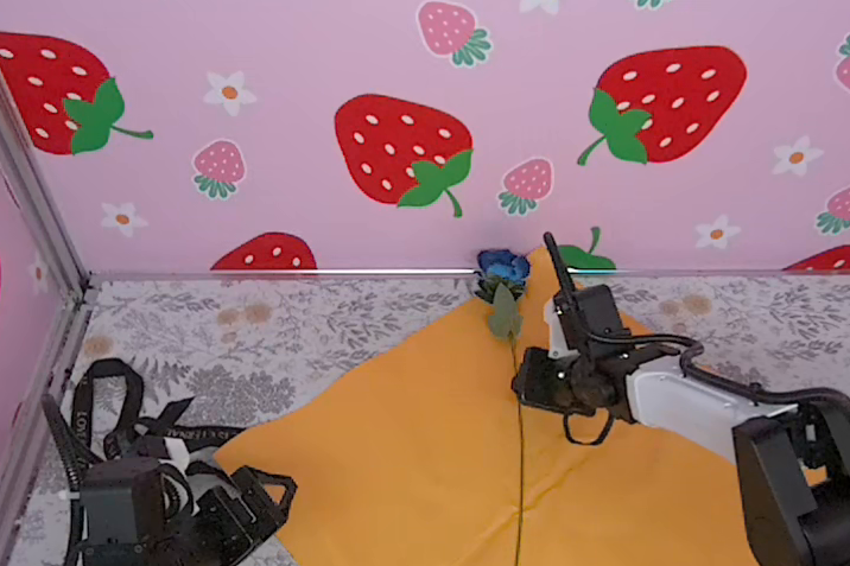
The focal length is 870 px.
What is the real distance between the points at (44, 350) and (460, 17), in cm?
72.8
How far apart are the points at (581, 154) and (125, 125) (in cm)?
58.5
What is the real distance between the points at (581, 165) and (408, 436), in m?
0.424
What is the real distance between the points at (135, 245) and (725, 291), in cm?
84.6
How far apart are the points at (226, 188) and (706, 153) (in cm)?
63.9
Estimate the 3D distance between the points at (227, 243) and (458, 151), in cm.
36.2
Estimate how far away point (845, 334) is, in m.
1.186
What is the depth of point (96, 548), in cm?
66.6
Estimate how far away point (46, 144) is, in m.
1.107
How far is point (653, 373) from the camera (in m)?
0.800
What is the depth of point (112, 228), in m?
1.210
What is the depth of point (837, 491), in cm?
64.1
